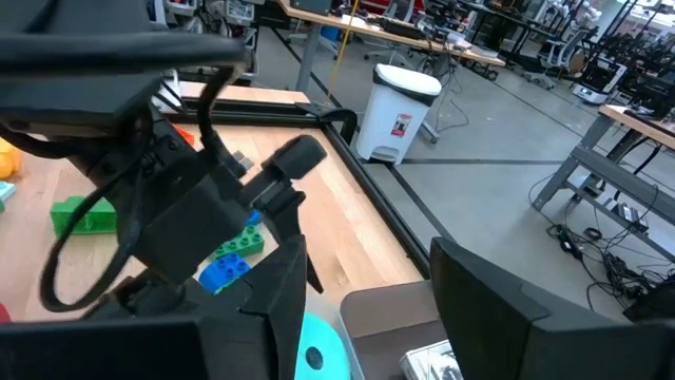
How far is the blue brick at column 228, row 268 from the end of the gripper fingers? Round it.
Around 0.31m to the blue brick at column 228, row 268.
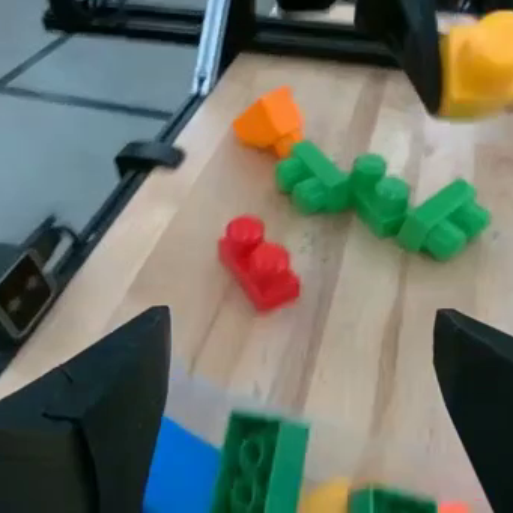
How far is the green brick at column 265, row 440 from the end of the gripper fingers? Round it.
Around 0.11m to the green brick at column 265, row 440.
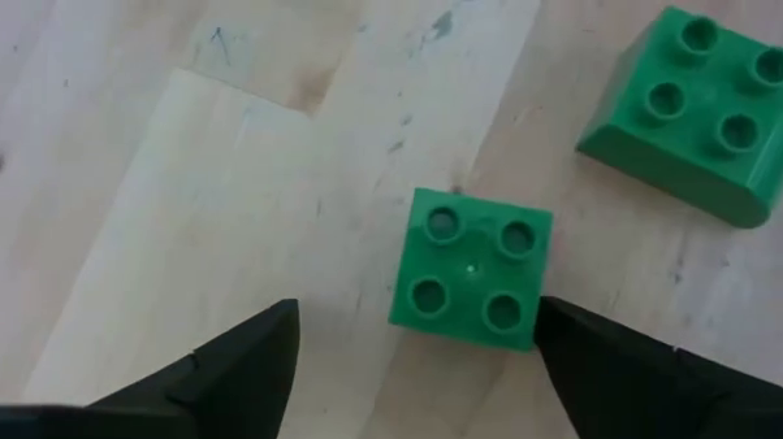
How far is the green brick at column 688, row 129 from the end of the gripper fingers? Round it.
Around 0.07m to the green brick at column 688, row 129.
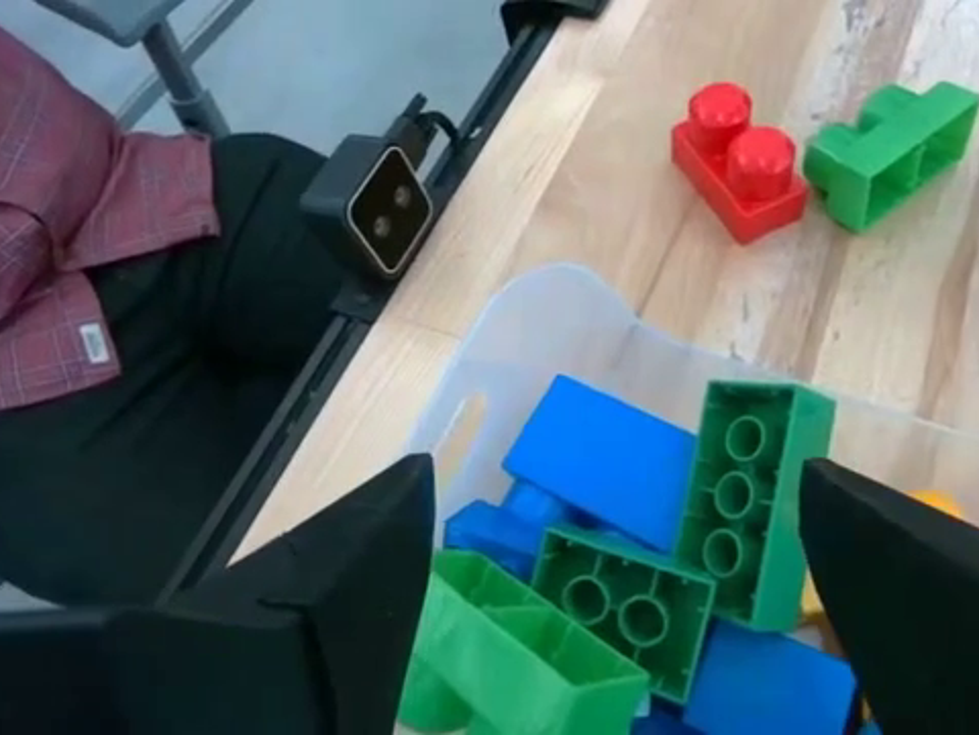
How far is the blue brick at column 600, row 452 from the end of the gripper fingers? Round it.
Around 0.10m to the blue brick at column 600, row 452.
